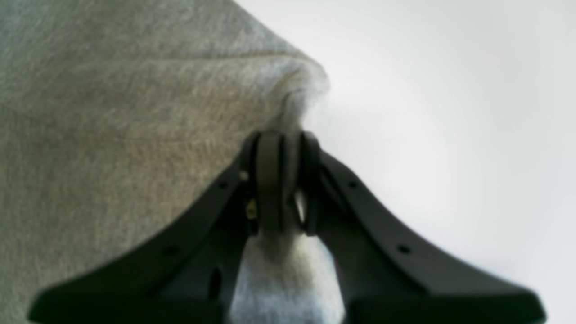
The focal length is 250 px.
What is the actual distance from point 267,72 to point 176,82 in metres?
0.04

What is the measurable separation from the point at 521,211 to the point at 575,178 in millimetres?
32

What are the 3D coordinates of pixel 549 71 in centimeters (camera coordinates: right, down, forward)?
(13.0, -4.5, 12.0)

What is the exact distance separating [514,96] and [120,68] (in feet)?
0.63

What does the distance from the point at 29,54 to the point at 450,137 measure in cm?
21.4

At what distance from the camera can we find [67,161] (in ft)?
0.38

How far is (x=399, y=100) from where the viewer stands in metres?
0.12

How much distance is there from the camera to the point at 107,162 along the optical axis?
0.12 meters

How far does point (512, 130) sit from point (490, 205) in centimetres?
3.9

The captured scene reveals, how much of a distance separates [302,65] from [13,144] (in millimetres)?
145

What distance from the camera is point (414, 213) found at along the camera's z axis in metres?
0.12

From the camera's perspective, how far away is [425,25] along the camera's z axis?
0.12 m

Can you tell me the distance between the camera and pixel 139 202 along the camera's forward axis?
0.11m

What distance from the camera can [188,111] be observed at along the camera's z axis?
4.56 inches

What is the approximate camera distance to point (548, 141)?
11.8 centimetres

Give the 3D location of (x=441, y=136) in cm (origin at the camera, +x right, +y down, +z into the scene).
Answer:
(7.4, -1.3, 11.9)

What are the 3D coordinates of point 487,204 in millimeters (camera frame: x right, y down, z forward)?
(94, 20, 116)

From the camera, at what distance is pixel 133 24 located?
0.12 m
